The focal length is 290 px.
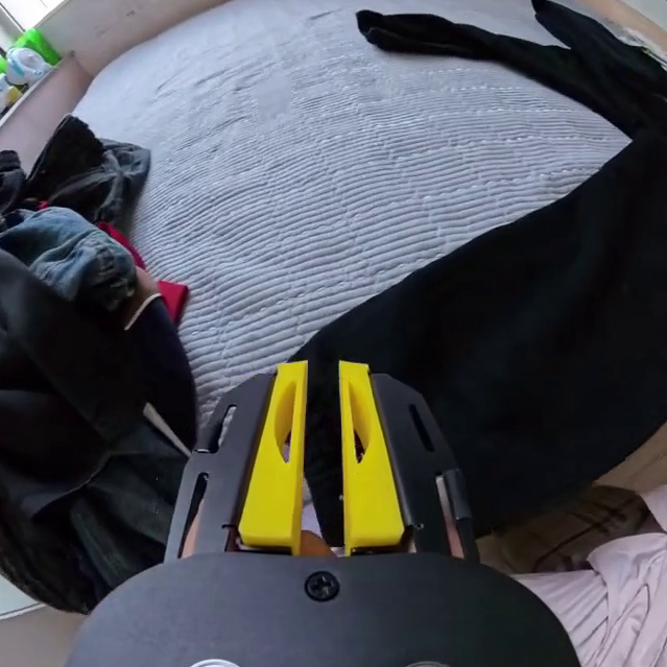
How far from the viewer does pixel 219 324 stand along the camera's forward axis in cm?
25.5

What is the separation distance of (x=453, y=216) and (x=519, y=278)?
82 mm

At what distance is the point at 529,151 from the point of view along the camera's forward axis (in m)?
0.259

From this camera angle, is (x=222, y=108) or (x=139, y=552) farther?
(x=222, y=108)

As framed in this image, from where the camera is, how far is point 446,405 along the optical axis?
19.3 cm

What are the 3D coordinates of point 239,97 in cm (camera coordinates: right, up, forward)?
(-15.7, 40.8, 39.8)

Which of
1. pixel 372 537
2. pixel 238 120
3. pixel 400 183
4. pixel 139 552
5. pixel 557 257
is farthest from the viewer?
pixel 238 120

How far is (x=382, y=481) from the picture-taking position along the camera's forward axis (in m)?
0.071

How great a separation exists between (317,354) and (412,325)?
7.2 cm

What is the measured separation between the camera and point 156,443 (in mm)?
170

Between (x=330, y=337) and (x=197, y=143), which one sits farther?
(x=197, y=143)

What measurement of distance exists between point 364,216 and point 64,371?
0.263 m

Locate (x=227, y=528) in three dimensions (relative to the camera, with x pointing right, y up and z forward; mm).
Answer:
(-25, -46, 57)

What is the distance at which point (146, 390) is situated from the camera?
198 millimetres

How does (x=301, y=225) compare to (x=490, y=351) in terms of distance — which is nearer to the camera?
(x=490, y=351)

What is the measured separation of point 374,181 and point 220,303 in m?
0.191

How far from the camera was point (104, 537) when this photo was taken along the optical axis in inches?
5.24

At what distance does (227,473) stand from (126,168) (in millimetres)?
508

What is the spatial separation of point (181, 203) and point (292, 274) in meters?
0.206

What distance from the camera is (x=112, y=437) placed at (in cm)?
14.2

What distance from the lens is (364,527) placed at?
0.197ft

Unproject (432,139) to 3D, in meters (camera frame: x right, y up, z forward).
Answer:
(0.112, 0.221, 0.283)

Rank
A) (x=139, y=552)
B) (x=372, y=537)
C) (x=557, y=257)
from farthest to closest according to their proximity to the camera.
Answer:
(x=557, y=257), (x=139, y=552), (x=372, y=537)
